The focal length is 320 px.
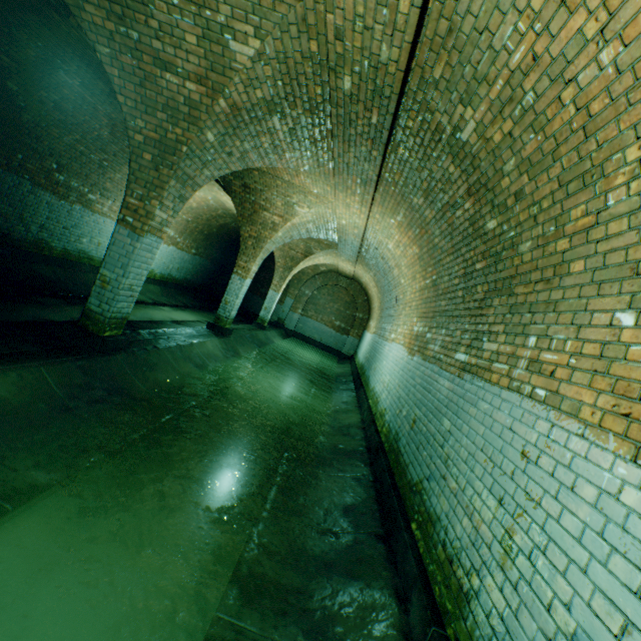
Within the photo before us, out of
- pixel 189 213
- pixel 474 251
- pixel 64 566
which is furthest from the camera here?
pixel 189 213

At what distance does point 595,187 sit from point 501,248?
1235 mm

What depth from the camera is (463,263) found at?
14.1ft

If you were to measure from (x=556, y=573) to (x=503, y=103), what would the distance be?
3.20m

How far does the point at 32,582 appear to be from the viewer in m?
2.06

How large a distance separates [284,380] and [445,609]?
7661 mm

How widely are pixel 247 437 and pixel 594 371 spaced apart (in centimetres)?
461

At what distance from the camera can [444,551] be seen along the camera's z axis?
2549 mm

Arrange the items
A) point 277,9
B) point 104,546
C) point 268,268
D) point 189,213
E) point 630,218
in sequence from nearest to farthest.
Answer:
point 630,218 → point 104,546 → point 277,9 → point 189,213 → point 268,268

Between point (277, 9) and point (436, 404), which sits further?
point (436, 404)

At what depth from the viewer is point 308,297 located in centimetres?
1964

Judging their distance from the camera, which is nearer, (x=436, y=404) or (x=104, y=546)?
(x=104, y=546)

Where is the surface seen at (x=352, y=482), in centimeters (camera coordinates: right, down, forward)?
(44, 225, 446)

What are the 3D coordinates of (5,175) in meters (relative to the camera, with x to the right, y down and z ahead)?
(-6.98, -3.21, 7.10)

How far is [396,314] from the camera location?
9.26 metres

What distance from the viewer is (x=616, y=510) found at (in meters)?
1.44

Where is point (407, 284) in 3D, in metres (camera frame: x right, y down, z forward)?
(2.13, -0.88, 7.89)

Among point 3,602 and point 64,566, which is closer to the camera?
point 3,602

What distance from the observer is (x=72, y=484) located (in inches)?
114

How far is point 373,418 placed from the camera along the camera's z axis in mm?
6777

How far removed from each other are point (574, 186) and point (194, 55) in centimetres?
407

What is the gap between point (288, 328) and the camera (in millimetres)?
19344

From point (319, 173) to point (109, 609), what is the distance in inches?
254
